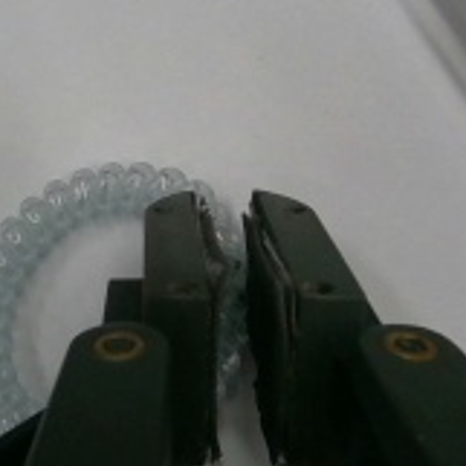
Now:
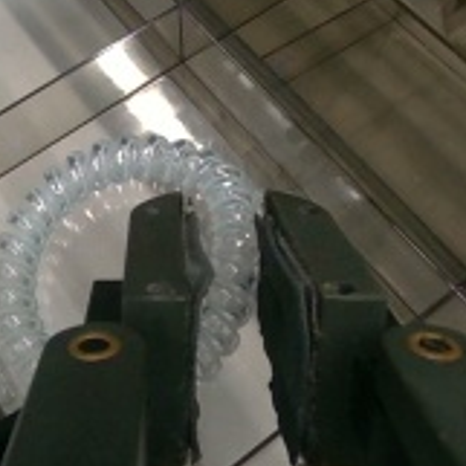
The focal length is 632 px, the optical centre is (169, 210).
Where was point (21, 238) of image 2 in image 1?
moved
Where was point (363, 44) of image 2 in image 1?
out of view
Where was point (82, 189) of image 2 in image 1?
moved
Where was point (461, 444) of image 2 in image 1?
on the gripper
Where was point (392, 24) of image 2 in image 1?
out of view
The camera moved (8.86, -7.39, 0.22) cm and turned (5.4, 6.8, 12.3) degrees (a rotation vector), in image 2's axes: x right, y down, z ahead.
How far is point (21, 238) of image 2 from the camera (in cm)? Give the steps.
In image 1: it moved, so can't triangulate
Depth ~ 11.0 cm
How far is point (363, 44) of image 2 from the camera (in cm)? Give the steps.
In image 1: out of view, so can't triangulate
Depth ~ 18.4 cm
